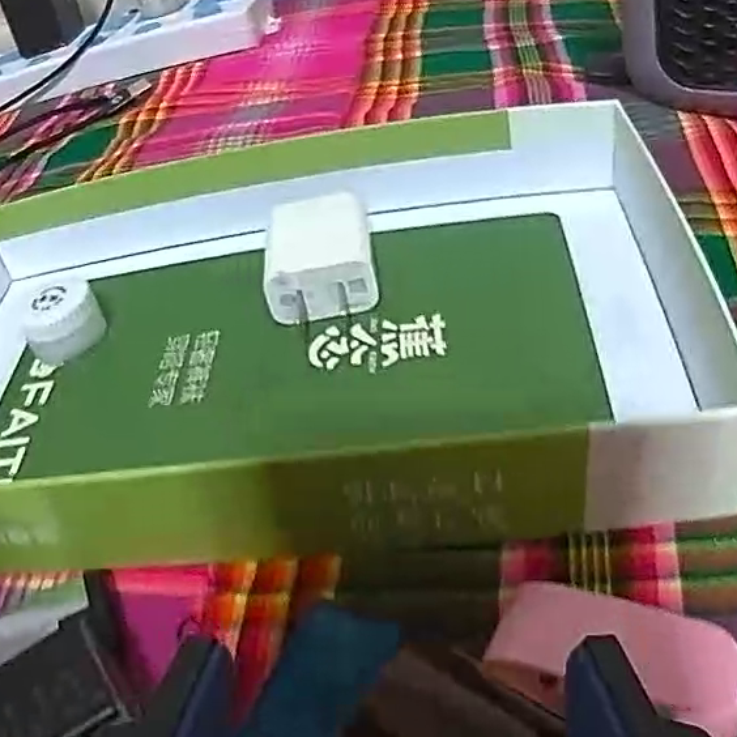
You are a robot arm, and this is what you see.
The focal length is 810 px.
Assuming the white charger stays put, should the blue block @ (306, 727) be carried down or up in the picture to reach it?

Up

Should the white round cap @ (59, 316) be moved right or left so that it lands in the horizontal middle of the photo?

Right

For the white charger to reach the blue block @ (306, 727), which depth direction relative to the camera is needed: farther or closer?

Closer

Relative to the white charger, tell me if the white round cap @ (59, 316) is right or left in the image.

Left

